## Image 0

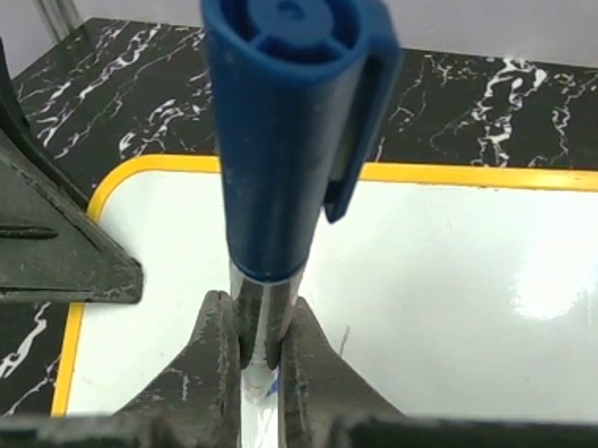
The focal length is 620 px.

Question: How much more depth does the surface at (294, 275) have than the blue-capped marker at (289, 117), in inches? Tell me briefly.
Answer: My estimate is 1.3 inches.

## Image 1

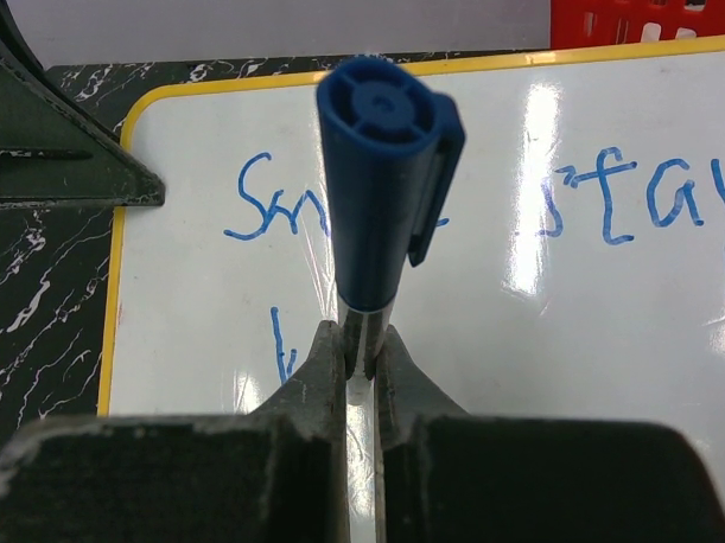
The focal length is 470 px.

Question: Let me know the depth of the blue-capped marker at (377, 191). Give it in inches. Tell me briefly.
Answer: Its depth is about 2.1 inches.

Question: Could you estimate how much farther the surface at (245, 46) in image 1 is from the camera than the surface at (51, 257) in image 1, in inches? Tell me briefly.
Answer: Just about 6.8 inches.

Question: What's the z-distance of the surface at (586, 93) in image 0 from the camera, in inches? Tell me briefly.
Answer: Roughly 19.1 inches.

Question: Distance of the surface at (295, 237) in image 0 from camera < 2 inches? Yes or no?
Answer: No.

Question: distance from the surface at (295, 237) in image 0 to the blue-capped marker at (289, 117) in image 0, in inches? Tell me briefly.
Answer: roughly 0.9 inches

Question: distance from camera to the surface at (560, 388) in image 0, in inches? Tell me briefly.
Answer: Somewhere near 6.4 inches.

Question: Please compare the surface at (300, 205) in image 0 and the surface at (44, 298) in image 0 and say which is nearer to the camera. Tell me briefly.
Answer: The surface at (300, 205) in image 0, it seems.

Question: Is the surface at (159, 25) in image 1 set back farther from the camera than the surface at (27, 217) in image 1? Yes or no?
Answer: Yes.

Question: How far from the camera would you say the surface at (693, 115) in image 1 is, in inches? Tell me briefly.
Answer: Maybe 6.8 inches.

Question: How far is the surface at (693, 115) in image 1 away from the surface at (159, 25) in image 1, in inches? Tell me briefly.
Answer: Roughly 25.3 inches.

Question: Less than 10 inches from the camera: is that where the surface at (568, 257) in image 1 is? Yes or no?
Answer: Yes.

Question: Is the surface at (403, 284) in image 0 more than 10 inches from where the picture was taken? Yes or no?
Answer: No.

